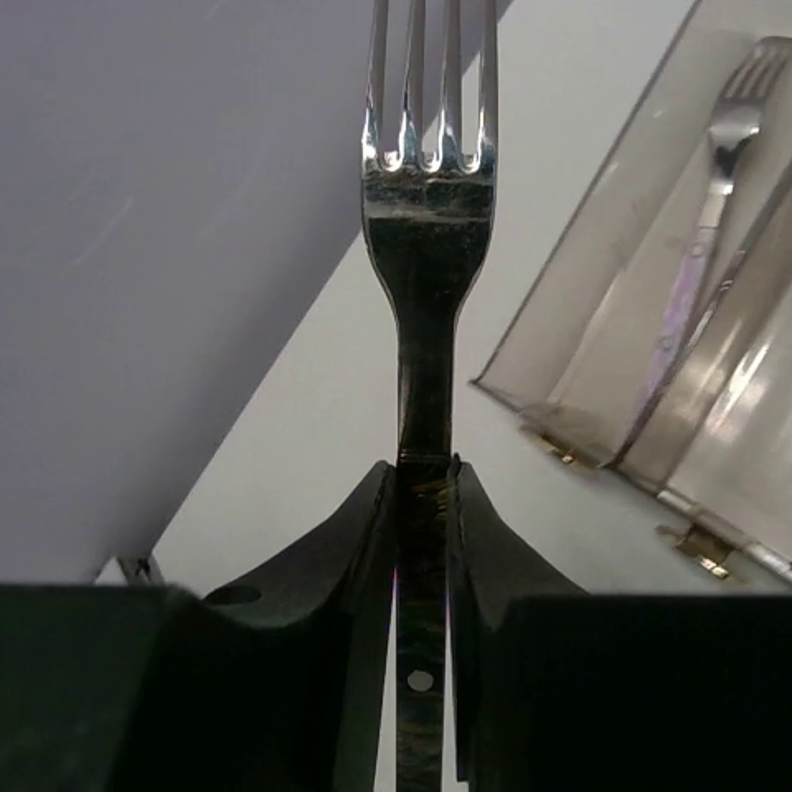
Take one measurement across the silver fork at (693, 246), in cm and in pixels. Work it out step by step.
Physical size ≈ 18.1 cm
Opposite edges: (645, 380), (766, 43)
Apparent size = sqrt((766 - 645)^2 + (380 - 43)^2) = 358 px
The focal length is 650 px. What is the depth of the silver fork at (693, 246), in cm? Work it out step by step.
Distance = focal length * physical size / apparent size = 650 * 18.1 / 358 = 32.9 cm
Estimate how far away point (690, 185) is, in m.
0.327
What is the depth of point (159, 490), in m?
0.539
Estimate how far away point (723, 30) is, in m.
0.337
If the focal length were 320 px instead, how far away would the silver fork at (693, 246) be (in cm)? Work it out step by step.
Distance = focal length * physical size / apparent size = 320 * 18.1 / 358 = 16.2 cm
